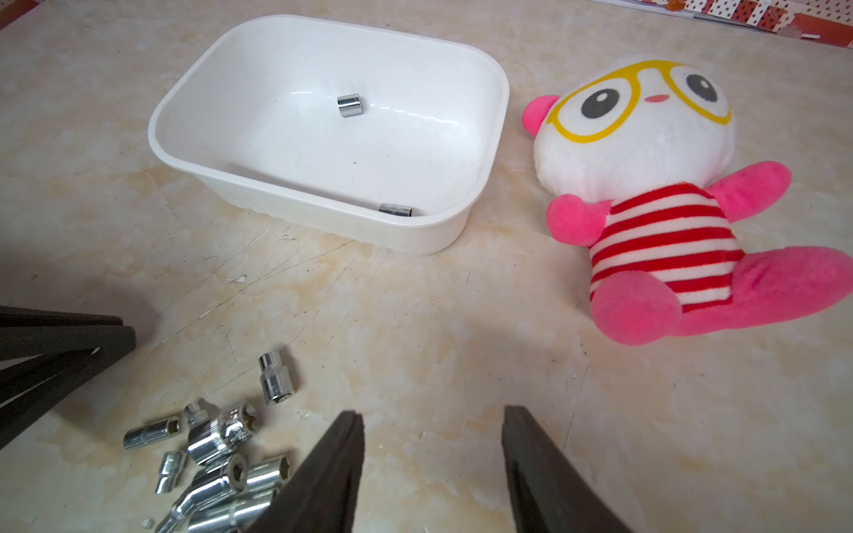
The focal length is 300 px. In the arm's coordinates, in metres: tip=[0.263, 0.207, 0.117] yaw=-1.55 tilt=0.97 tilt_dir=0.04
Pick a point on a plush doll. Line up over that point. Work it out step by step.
Plush doll: pixel (635, 139)
Spot straight below the gripper: (433, 436)
Error right in the picture ≈ 0.122 m
Error up in the picture ≈ 0.147 m
Picture right, in the arm's axes = (cos(yaw), sin(yaw)) = (cos(-1.55), sin(-1.55)) = (0.021, -1.000)
Picture up, in the arm's axes = (-sin(yaw), cos(yaw)) = (1.000, 0.021)
Move = error right · picture right + error up · picture up = 0.122 · (0.021, -1.000) + 0.147 · (1.000, 0.021) = (0.150, -0.119) m
New position = tip + move = (0.263, 0.207) + (0.150, -0.119) = (0.413, 0.088) m
Length of the move = √(0.150² + (-0.119)²) = 0.191 m
Lined up already (within 0.02 m)? 0.191 ≥ 0.02, so no
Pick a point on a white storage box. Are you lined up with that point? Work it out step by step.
White storage box: pixel (250, 126)
Spot straight below the gripper: (433, 436)
Error right in the picture ≈ -0.178 m
Error up in the picture ≈ 0.244 m
Picture right, in the arm's axes = (cos(yaw), sin(yaw)) = (cos(-1.55), sin(-1.55)) = (0.021, -1.000)
Picture up, in the arm's axes = (-sin(yaw), cos(yaw)) = (1.000, 0.021)
Move = error right · picture right + error up · picture up = -0.178 · (0.021, -1.000) + 0.244 · (1.000, 0.021) = (0.240, 0.183) m
New position = tip + move = (0.263, 0.207) + (0.240, 0.183) = (0.503, 0.390) m
Length of the move = √(0.240² + 0.183²) = 0.302 m
Lined up (within 0.02 m)? 0.302 ≥ 0.02, so no
